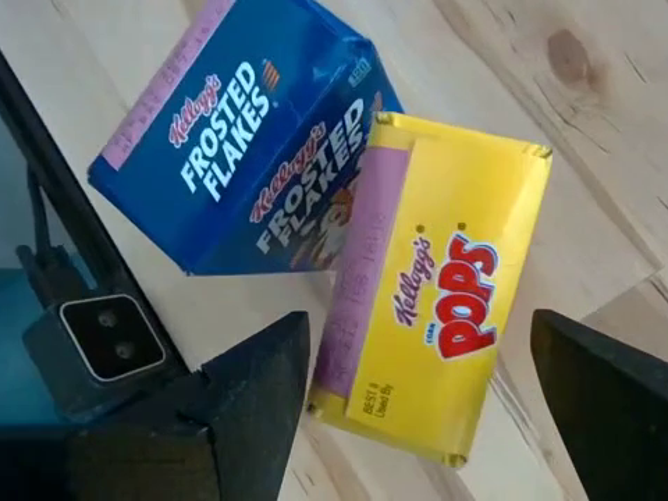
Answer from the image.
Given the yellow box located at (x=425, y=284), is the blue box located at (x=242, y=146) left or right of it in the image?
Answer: Left
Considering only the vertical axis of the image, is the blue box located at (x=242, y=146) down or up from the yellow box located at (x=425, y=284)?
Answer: Up
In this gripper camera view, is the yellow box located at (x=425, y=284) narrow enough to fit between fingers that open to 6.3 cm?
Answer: Yes
